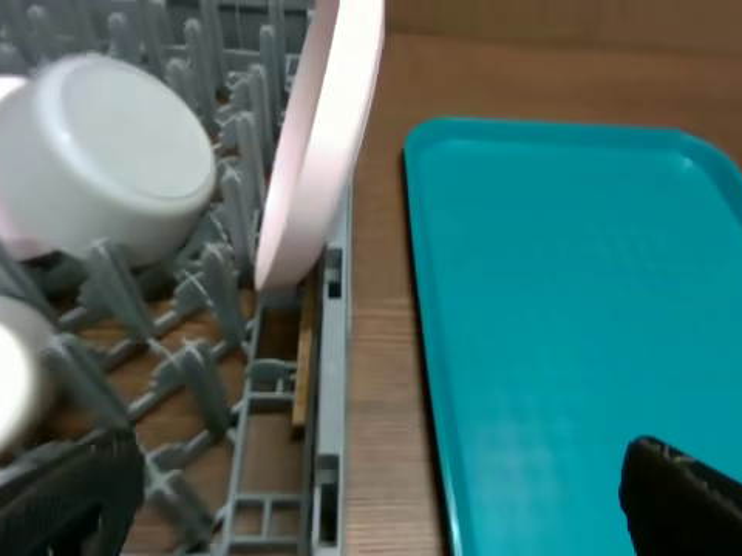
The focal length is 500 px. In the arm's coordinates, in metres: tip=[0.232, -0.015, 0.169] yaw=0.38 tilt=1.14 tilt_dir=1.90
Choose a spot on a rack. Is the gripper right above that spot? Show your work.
Rack: pixel (275, 462)
Spot straight below the gripper: below the picture
Offset right in the picture ~ -0.036 m
Offset up in the picture ~ 0.055 m
Picture right, in the arm's axes = (cos(yaw), sin(yaw)) = (cos(0.38), sin(0.38)) = (0.929, 0.371)
Picture up, in the arm's axes = (-sin(yaw), cos(yaw)) = (-0.371, 0.929)
Move = offset right * picture right + offset up * picture up = -0.036 * (0.929, 0.371) + 0.055 * (-0.371, 0.929) = (-0.054, 0.038) m
Target = tip + move = (0.232, -0.015) + (-0.054, 0.038) = (0.178, 0.023) m
Distance to move = sqrt((-0.054)**2 + 0.038**2) = 0.066 m
Lined up (within 0.02 m)? 0.066 >= 0.02, so no
